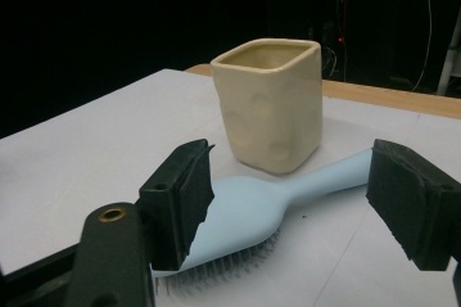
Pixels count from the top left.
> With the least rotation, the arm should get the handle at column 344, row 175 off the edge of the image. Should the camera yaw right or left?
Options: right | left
left
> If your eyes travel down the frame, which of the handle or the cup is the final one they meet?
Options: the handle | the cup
the handle
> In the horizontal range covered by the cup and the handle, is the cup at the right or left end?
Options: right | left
left
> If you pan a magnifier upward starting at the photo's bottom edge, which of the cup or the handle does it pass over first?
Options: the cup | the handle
the handle
